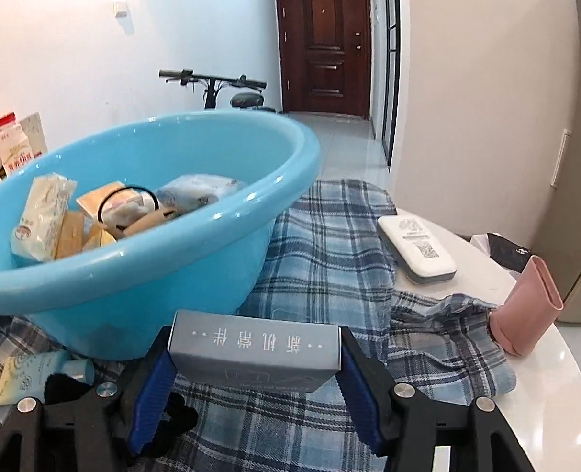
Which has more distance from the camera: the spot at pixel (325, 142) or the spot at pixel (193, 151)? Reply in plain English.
The spot at pixel (325, 142) is the more distant one.

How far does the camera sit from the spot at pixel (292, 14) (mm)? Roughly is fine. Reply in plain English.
Roughly 2955 millimetres from the viewpoint.

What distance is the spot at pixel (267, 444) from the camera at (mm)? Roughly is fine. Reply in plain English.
134 millimetres, roughly.

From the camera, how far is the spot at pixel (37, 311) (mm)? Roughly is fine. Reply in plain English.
73 millimetres from the camera.

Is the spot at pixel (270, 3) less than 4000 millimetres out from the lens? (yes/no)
Yes

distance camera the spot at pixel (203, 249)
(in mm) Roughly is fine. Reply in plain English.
The depth is 98 millimetres.

